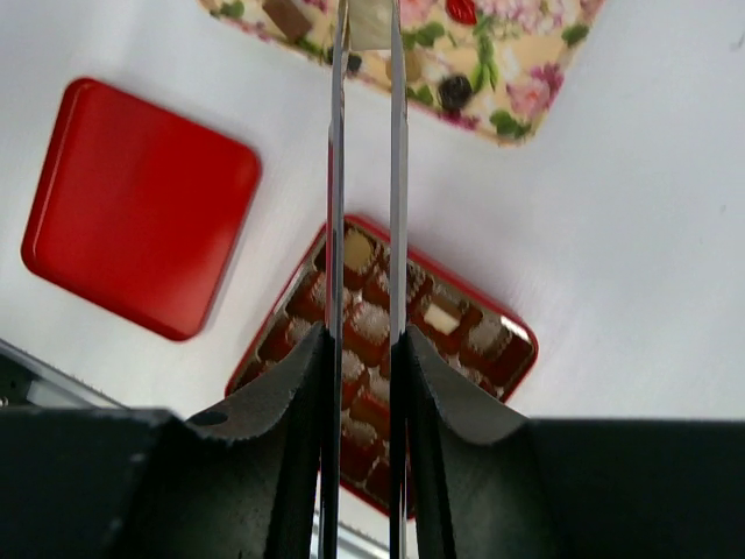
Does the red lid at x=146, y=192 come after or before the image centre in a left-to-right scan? Before
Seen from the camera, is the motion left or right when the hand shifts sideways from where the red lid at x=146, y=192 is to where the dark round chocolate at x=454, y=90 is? Right
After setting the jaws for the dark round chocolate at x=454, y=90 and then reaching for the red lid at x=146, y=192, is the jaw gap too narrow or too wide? Too narrow
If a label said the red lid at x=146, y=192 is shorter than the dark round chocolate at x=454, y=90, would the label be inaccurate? Yes
